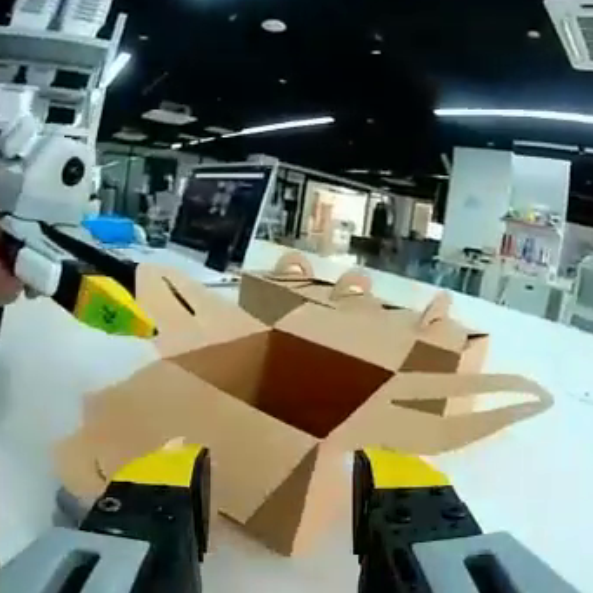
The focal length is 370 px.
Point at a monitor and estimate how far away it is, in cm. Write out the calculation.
Position in the image: (225, 193)
Endpoints: (205, 253), (235, 164)
Size in pixels = √((235 - 205)² + (253 - 164)²) = 94 px
Physical size ≈ 22.3 cm
Depth = focal length × physical size / size in pixels = 370 × 22.3 / 94 = 87.8 cm
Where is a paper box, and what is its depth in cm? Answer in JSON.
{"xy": [282, 397], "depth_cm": 26.0}
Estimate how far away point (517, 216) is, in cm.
337.6
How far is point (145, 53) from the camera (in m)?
3.540
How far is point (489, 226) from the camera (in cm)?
432.3
